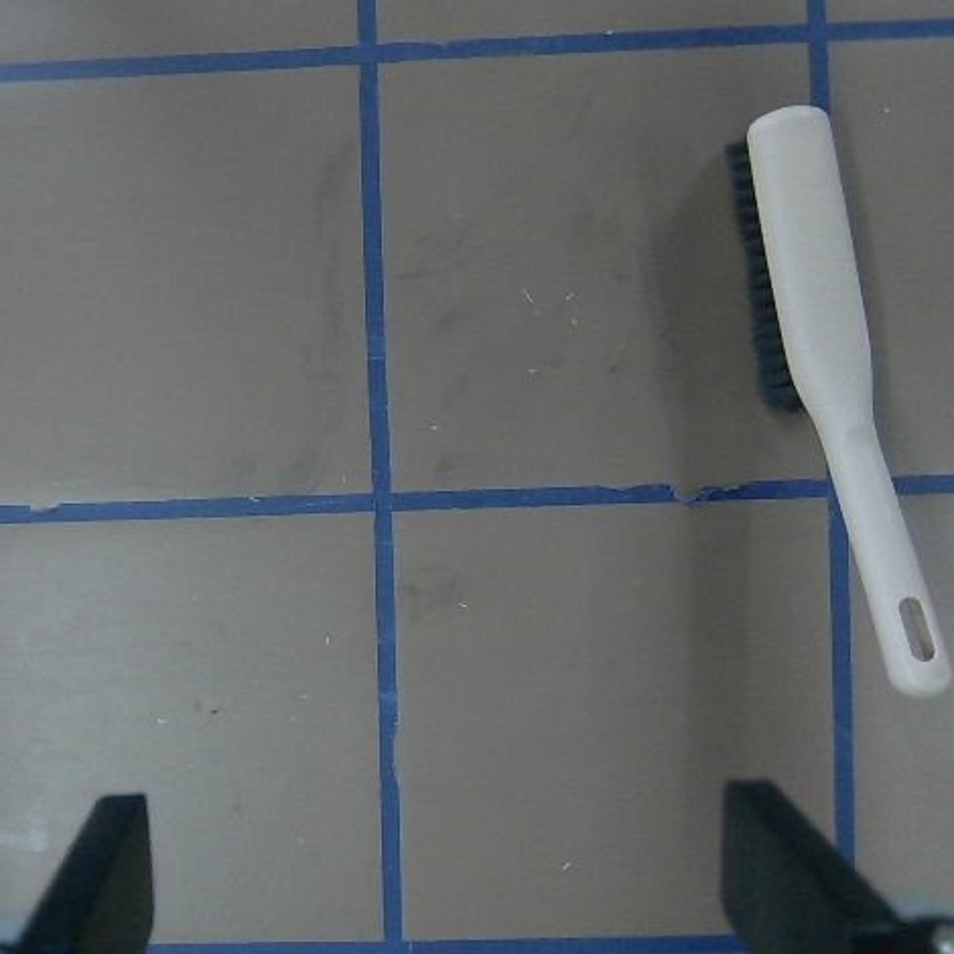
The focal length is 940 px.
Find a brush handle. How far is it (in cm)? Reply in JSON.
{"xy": [904, 614], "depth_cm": 40.9}
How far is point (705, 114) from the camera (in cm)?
49.0
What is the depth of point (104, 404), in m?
0.50
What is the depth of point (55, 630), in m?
0.51
